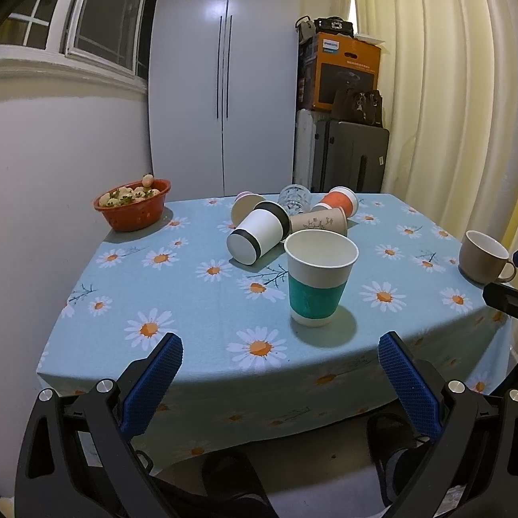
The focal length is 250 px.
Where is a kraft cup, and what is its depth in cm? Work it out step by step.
Location: (323, 221)
Opposite edges: (290, 219), (346, 221)
Span in pixels = sqrt((346 - 290)**2 + (221 - 219)**2) = 56 px
Actual span ~ 9.1 cm
Distance = focal length * actual span / span in pixels = 250 * 9.1 / 56 = 40.6 cm
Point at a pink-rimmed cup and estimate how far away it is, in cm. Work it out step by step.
Location: (246, 203)
Opposite edges: (230, 217), (255, 194)
Span in pixels = sqrt((255 - 230)**2 + (217 - 194)**2) = 34 px
Actual span ~ 6.1 cm
Distance = focal length * actual span / span in pixels = 250 * 6.1 / 34 = 44.9 cm
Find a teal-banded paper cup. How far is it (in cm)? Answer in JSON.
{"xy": [320, 279], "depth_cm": 22.7}
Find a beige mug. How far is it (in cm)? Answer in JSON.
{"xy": [482, 257], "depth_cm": 31.5}
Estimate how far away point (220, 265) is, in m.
0.366
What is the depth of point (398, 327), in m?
0.272
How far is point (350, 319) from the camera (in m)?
0.284
